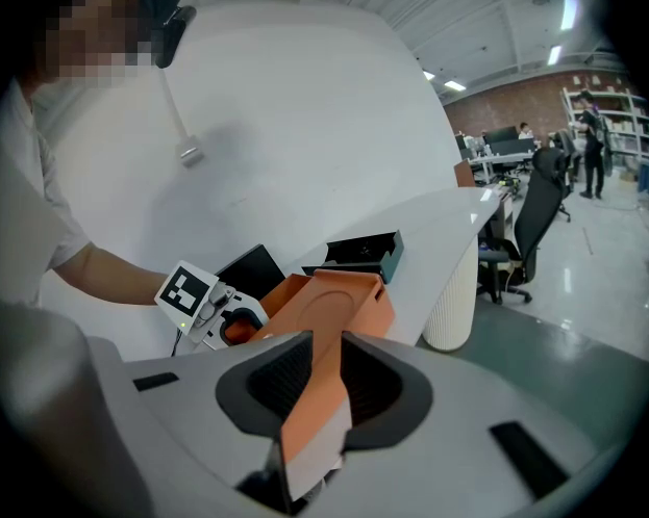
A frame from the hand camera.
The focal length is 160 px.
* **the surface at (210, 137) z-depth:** 0.434 metres.
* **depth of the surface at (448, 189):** 0.543 metres.
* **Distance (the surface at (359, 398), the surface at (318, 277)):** 0.208 metres.
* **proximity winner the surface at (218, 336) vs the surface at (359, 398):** The surface at (359, 398).
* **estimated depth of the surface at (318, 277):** 0.277 metres.
